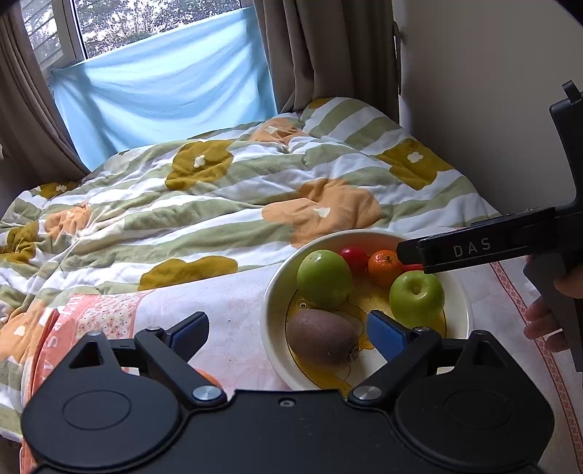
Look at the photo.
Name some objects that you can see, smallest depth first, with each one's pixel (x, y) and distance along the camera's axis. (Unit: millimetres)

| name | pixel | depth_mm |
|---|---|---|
| brown oval fruit | [323, 340] | 212 |
| green apple | [417, 298] | 212 |
| green apple | [324, 277] | 248 |
| white bowl | [281, 288] | 270 |
| red tomato | [356, 257] | 277 |
| floral striped duvet | [243, 197] | 731 |
| brown curtain | [315, 49] | 847 |
| light blue cloth | [211, 73] | 1106 |

